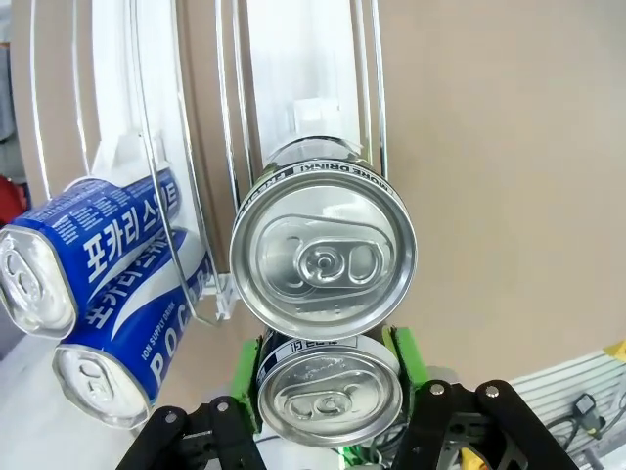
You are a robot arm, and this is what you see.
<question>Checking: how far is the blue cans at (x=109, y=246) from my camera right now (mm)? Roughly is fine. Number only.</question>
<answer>136</answer>
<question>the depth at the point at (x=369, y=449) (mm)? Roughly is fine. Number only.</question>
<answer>489</answer>
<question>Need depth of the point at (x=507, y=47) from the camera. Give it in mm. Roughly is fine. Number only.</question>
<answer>201</answer>
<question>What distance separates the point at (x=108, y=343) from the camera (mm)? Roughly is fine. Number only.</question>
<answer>124</answer>
